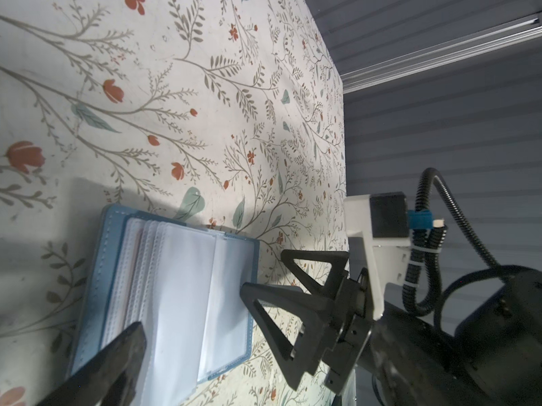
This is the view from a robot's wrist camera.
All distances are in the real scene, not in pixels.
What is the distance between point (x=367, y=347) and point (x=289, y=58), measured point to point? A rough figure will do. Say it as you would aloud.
Thirty-five centimetres.
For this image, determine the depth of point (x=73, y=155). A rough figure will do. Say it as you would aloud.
Ten centimetres.
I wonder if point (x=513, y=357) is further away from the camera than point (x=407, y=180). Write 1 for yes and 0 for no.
0
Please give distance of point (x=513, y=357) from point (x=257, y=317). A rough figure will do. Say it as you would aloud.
Sixteen centimetres.
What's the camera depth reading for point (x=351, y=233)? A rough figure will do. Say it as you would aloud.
Nineteen centimetres.
